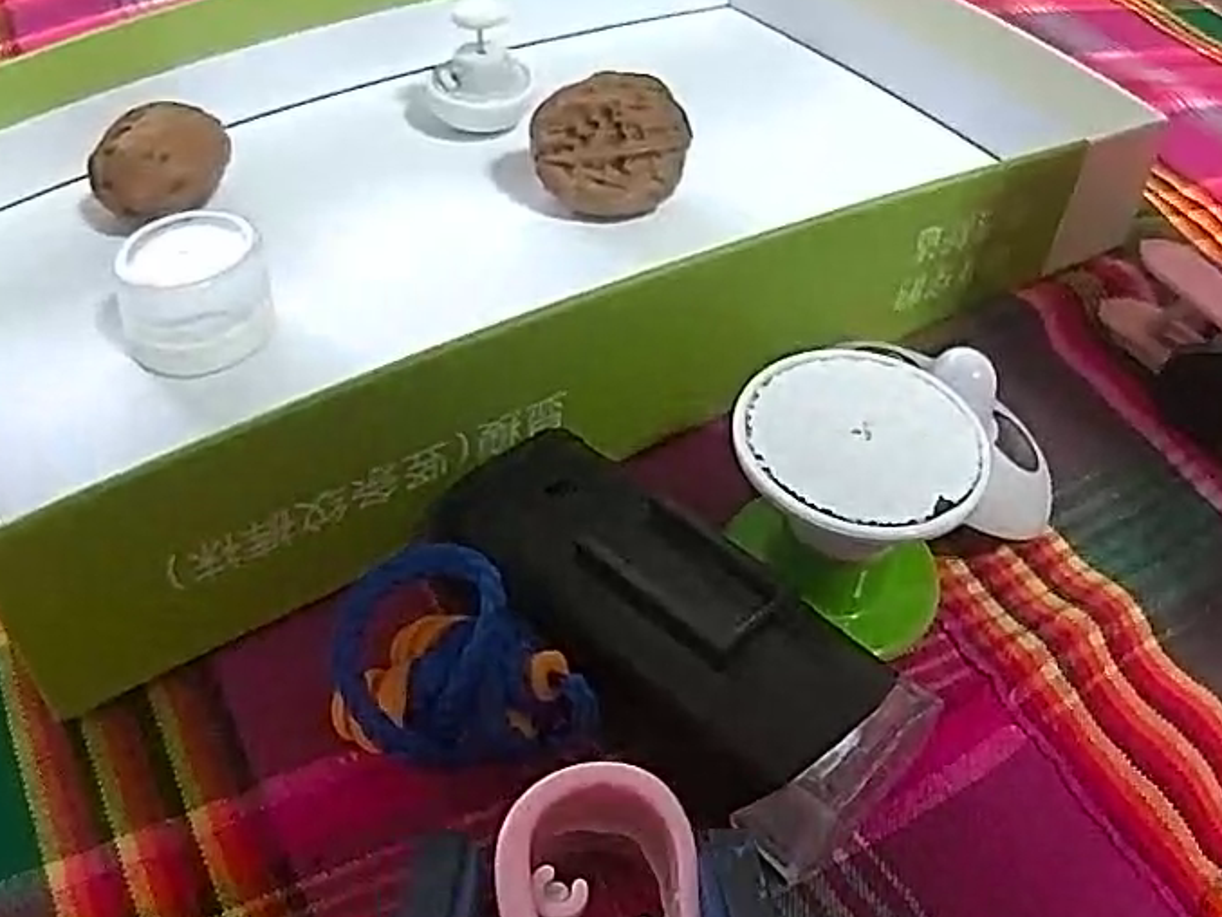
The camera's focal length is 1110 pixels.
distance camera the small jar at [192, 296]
Somewhere near 172mm.

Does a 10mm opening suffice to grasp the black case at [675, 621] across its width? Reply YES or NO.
NO

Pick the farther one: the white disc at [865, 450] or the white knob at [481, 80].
Looks like the white knob.

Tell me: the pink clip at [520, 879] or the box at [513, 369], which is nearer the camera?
The pink clip is closest.

